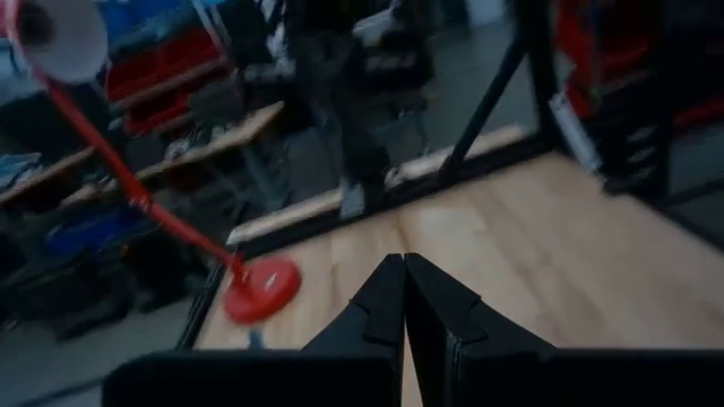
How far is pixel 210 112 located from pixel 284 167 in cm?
99.6

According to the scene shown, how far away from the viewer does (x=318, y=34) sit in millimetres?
352

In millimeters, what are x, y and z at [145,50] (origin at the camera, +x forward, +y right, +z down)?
(3287, -1985, -1418)

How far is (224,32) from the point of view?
3.36 m

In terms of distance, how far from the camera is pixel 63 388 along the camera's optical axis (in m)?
2.09

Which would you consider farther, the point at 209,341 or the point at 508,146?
the point at 508,146

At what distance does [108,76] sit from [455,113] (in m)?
3.16

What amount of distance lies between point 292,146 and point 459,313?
13.971 ft

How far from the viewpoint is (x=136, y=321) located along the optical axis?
2.43m

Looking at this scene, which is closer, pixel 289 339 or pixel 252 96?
pixel 252 96

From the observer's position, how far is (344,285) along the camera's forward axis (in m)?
0.60

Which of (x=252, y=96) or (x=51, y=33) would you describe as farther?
(x=51, y=33)

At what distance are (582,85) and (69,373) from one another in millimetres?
3216

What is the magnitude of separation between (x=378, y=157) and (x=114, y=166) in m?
0.45

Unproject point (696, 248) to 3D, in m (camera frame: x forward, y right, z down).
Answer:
(0.421, 0.386, 0.048)

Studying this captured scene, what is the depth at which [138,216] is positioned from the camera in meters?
2.90

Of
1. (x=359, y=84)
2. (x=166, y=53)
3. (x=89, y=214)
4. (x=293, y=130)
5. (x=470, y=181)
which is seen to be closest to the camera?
(x=359, y=84)

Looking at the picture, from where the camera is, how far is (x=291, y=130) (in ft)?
12.61

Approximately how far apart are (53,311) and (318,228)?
275.6cm

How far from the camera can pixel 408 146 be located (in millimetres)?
3036

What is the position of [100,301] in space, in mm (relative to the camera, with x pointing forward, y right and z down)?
(2499, -1822, 653)

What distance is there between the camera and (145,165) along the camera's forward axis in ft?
8.91

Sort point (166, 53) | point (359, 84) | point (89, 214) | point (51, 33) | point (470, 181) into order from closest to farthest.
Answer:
point (359, 84), point (51, 33), point (470, 181), point (89, 214), point (166, 53)
